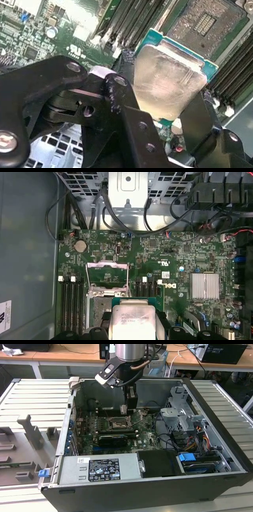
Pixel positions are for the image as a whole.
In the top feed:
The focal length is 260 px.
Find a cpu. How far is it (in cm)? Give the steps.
Pixel: (168, 78)
Edges: (134, 61), (193, 96)
Apparent size = sqrt((193 - 134)**2 + (96 - 61)**2) = 69 px
True size ~ 4.0 cm
Depth = focal length * true size / apparent size = 260 * 4.0 / 69 = 15.1 cm
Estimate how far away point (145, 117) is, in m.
0.093
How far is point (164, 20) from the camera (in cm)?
23.6
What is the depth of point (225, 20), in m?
0.233
